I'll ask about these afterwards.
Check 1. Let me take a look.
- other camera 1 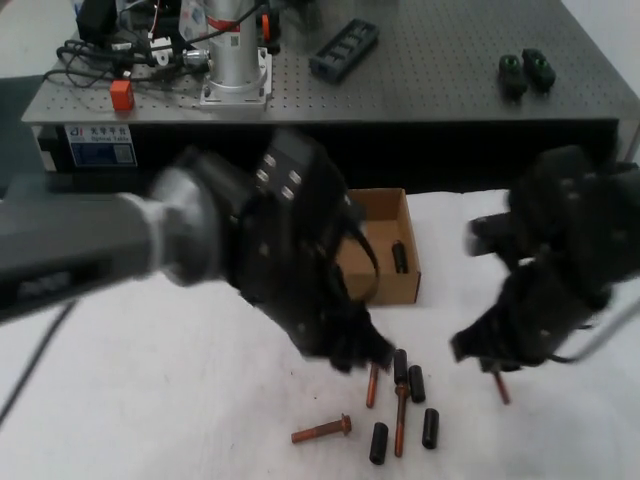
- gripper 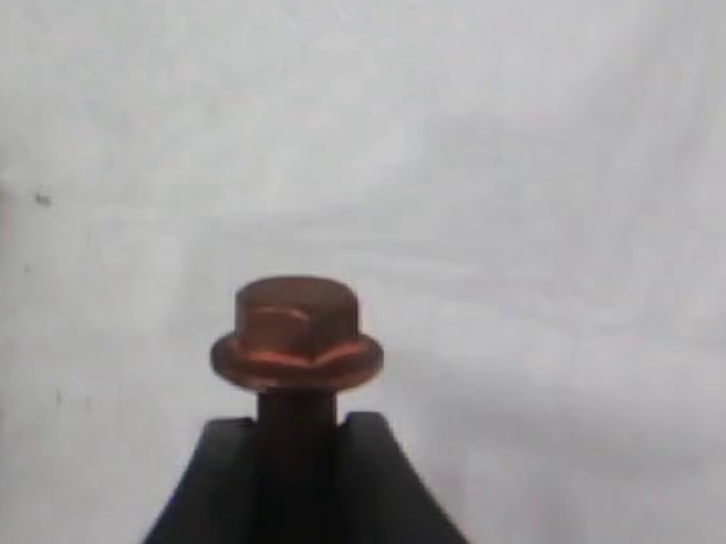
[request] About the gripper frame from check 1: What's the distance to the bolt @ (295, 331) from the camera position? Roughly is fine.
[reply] 10 cm
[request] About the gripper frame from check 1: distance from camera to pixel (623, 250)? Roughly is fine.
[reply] 17 cm
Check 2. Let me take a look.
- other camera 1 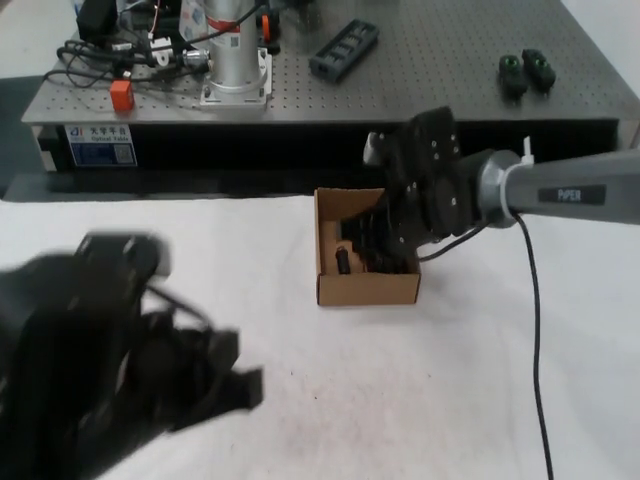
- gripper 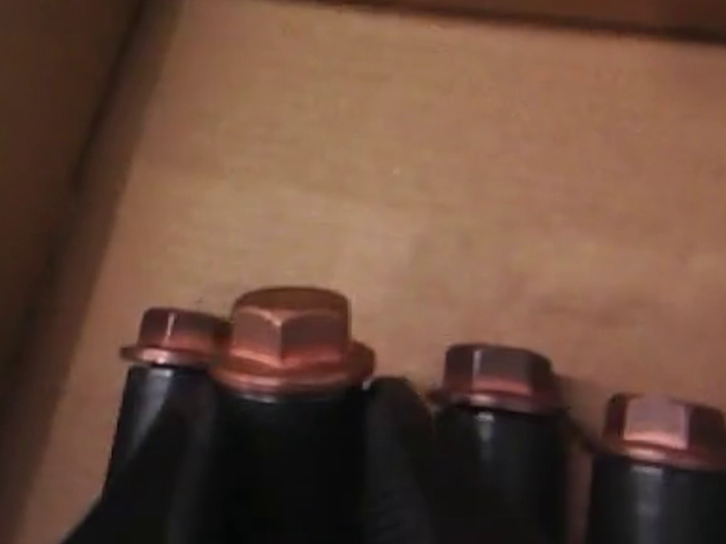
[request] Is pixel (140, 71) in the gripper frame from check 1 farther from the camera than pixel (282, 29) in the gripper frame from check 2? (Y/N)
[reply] N
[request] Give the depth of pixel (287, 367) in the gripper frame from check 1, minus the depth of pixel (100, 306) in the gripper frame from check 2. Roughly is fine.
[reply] -8 cm
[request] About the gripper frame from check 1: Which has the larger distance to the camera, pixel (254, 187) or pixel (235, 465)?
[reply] pixel (254, 187)
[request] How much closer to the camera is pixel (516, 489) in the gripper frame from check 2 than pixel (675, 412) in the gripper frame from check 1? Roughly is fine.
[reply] 4 cm
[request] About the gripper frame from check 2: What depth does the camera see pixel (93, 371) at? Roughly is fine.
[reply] 17 cm
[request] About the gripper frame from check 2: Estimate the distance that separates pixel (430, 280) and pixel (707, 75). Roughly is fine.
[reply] 6 cm
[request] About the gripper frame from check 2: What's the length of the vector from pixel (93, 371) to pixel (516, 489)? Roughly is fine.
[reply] 8 cm
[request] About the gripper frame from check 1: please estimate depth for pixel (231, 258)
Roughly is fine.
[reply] 17 cm
